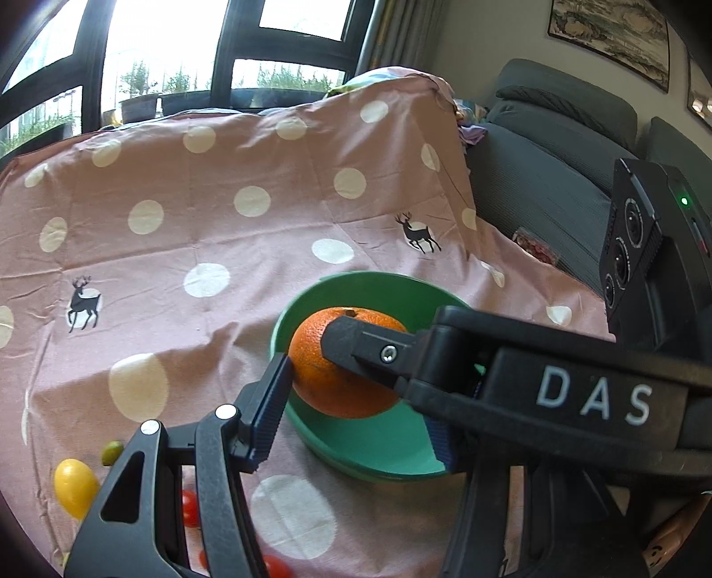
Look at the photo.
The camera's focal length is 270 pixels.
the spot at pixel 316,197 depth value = 50.4 cm
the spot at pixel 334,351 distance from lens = 9.7 cm
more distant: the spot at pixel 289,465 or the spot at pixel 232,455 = the spot at pixel 289,465
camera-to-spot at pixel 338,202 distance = 51.6 cm
